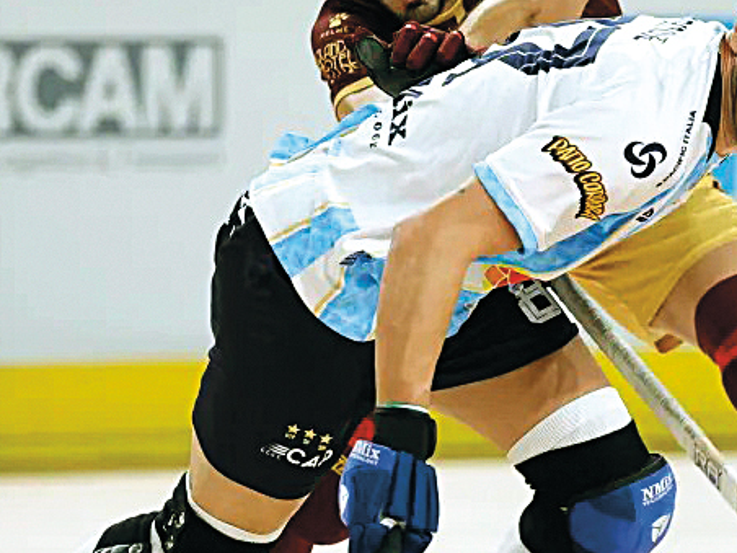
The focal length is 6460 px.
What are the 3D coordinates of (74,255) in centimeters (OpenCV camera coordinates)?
(-74, -5, 1618)

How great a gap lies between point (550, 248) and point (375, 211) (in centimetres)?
34

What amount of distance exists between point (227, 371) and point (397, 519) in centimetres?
111

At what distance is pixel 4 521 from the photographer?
48.4 ft

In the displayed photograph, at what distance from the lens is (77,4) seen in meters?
16.2

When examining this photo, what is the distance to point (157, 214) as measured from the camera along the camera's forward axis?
16.2m

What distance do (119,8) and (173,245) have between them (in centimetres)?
61

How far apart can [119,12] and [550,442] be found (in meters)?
8.42

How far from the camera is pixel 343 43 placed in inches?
356

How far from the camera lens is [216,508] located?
781cm

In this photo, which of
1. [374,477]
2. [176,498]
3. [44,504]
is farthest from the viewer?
[44,504]

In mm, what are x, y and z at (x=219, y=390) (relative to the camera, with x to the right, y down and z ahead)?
(-180, 138, 7813)

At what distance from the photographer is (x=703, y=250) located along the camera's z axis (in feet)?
28.2

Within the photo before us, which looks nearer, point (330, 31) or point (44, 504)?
point (330, 31)

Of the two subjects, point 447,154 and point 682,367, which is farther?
point 682,367

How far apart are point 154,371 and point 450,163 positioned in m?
9.05

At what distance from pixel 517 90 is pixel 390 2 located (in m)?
1.72

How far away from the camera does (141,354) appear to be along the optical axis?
16.4 metres

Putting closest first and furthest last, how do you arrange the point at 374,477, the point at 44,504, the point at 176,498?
the point at 374,477, the point at 176,498, the point at 44,504

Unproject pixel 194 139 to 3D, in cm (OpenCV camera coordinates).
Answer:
(-44, -34, 1627)

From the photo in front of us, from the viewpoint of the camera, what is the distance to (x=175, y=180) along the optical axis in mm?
16237

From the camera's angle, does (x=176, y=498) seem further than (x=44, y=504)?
No

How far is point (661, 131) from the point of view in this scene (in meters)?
7.15
